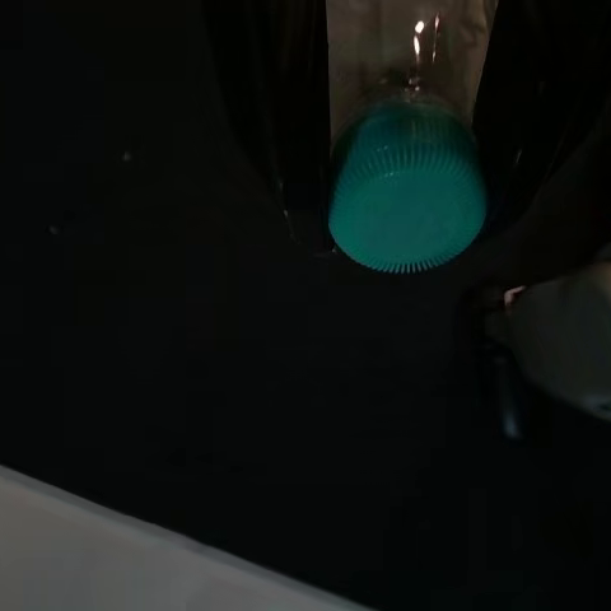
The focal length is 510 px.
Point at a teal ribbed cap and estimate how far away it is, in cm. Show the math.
Location: (409, 200)
Opposite edges: (407, 103), (407, 271)
Size in pixels = 271 - 103 = 168 px
Actual size ≈ 2.8 cm
Distance from the camera = focal length × actual size / size in pixels = 510 × 2.8 / 168 = 8.5 cm
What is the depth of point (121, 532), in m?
0.561
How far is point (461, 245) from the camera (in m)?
0.085
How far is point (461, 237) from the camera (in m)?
0.084
